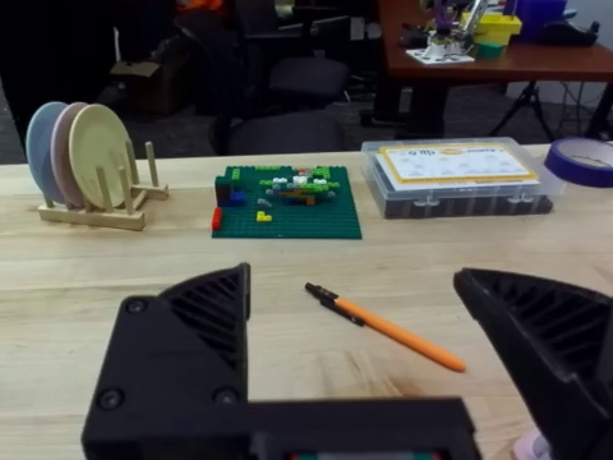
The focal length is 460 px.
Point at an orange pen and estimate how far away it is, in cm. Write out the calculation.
Location: (364, 318)
Edges: (306, 289), (465, 368)
Apparent size = √((465 - 306)² + (368 - 289)²) = 178 px
Physical size ≈ 13.8 cm
Distance = focal length × physical size / apparent size = 460 × 13.8 / 178 = 35.7 cm
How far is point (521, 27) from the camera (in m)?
1.386
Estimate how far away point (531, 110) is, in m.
2.358
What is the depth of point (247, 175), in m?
0.570
